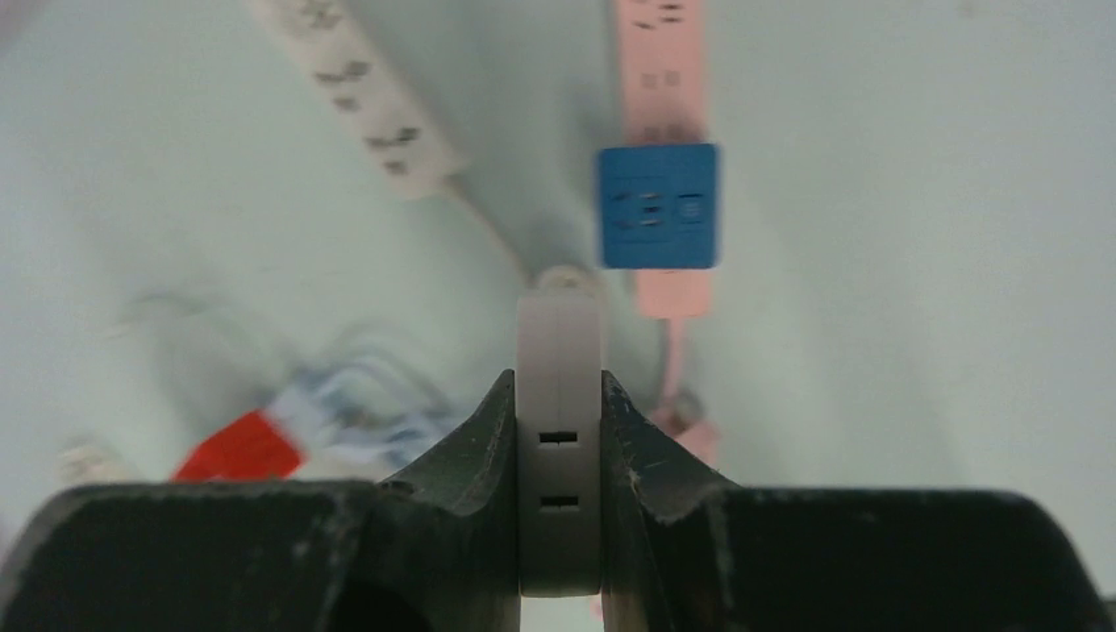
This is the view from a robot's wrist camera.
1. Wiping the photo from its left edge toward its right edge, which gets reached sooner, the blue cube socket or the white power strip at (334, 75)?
the white power strip
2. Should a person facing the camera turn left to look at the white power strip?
no
